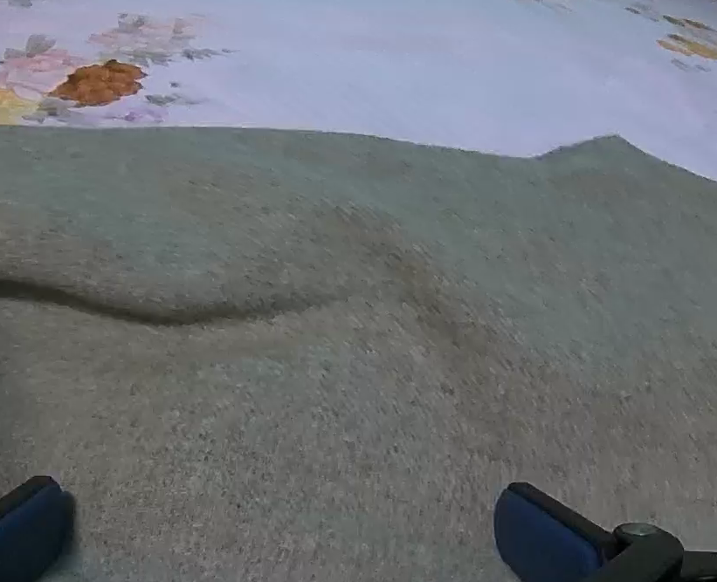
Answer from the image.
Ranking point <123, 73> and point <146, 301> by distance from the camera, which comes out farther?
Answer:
point <123, 73>
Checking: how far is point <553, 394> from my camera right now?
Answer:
6.3 in
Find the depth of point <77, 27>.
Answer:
17.9 in
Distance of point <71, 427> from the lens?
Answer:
5.3 in
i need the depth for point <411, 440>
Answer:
5.7 in
